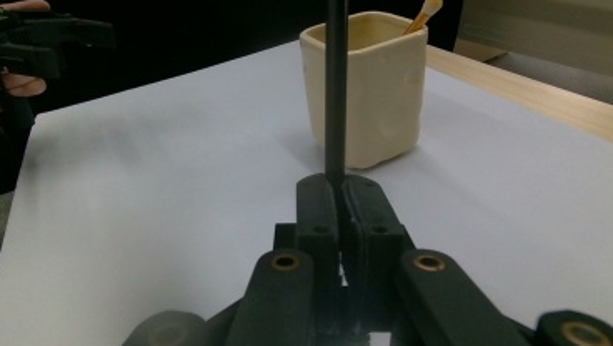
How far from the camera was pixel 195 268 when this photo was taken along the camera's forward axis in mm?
258

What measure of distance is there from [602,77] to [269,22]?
1130mm

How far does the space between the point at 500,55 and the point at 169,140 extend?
4.697ft

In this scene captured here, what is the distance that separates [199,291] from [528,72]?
1457 mm

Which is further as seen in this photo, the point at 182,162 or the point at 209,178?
the point at 182,162

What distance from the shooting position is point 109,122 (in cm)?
47.0

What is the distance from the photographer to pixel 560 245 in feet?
0.767

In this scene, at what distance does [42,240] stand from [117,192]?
0.237ft

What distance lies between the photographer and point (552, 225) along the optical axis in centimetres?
24.7

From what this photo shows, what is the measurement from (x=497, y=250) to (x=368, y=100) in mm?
137

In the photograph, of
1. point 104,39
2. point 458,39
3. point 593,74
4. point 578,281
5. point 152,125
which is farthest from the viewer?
point 458,39

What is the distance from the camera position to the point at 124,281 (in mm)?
255

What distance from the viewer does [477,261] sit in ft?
0.762

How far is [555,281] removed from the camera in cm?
21.4

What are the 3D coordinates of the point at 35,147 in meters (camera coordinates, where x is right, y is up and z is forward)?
(-0.337, 0.032, 0.443)

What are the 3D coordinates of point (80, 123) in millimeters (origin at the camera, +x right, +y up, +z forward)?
(-303, 66, 480)

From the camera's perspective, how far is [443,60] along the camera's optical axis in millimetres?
532

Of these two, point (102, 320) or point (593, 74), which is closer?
point (102, 320)

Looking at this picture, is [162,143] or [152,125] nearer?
[162,143]

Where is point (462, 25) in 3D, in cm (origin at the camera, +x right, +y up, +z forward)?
(65.2, 61.7, 153.1)

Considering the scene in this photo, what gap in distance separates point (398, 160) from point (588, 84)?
126.4cm

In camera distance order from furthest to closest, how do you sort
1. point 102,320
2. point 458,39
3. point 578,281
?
1. point 458,39
2. point 102,320
3. point 578,281

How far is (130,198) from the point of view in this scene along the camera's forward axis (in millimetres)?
333
